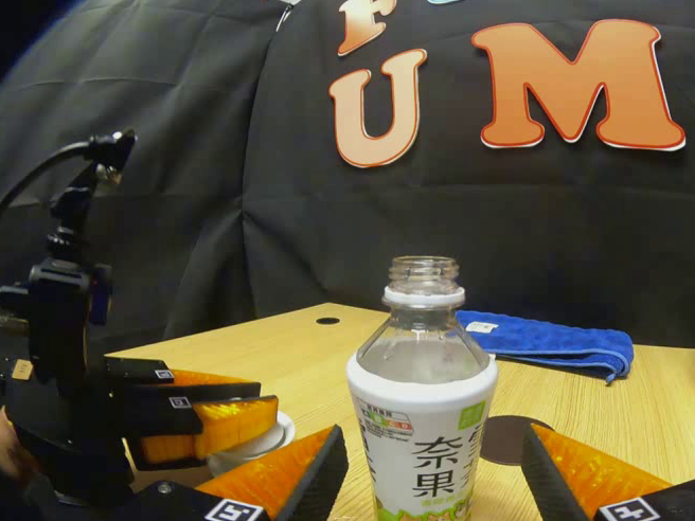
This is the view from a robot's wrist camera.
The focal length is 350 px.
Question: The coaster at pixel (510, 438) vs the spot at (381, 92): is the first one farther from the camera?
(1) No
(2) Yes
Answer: 1

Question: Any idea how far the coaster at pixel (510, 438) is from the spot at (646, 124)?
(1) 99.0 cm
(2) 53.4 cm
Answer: 2

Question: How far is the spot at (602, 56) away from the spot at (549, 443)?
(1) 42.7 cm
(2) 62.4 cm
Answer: 2

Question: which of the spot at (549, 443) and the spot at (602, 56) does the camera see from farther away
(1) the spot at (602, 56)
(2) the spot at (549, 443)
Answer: 1

